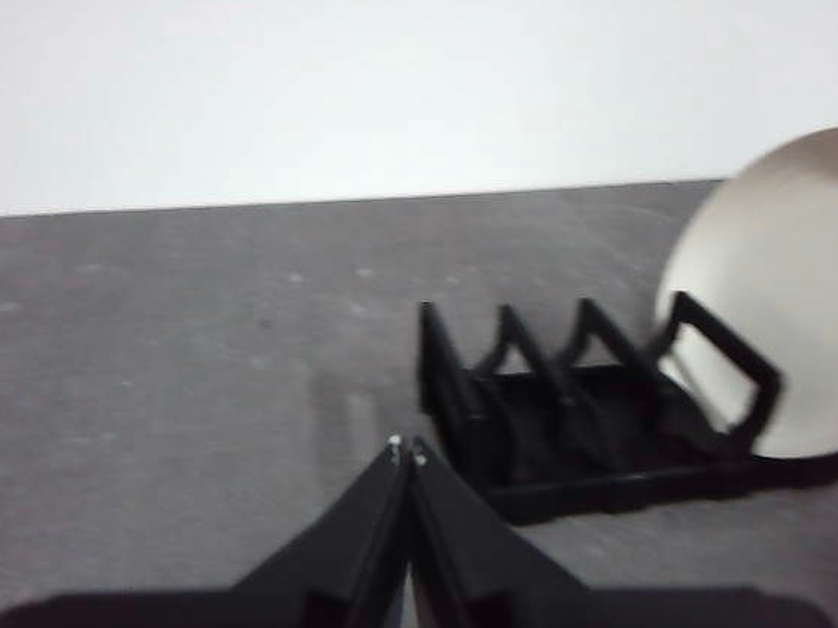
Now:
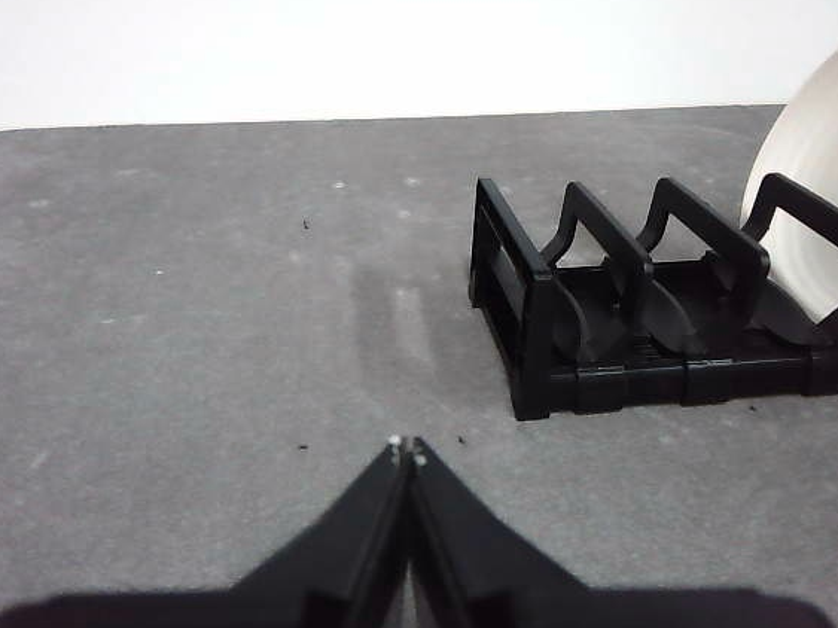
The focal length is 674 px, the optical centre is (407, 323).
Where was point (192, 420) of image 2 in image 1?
[164, 547]
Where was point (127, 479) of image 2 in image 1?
hidden
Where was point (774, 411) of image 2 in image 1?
[688, 517]
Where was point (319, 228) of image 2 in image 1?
[278, 328]
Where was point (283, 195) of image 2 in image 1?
[243, 291]
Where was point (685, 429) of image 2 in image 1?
[607, 537]
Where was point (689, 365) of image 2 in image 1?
[610, 478]
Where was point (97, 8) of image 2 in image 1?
[59, 105]
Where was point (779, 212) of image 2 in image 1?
[686, 326]
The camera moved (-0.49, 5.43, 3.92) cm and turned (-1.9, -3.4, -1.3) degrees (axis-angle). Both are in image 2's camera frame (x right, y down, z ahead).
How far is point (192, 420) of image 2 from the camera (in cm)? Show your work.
Match in image 1: (164, 547)
Lens distortion: small
Without the rotation = (164, 547) rotated by (1.9, 3.4, 1.3) degrees = (206, 513)
Parallax in y = 513 - 420 = 93 px
Pixels from centre = 513 - 323 = 190 px
Depth = (focal length × move down - pixels from centre × move ahead) / parallax = (674 × 5.43 - 190 × 3.92) / 93 = (3659.82 - 744.8) / 93 = 2915.02 / 93 = 31.3 cm
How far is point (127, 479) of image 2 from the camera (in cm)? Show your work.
Match in image 1: hidden, so can't triangulate
Estimated depth ≈ 28.4 cm
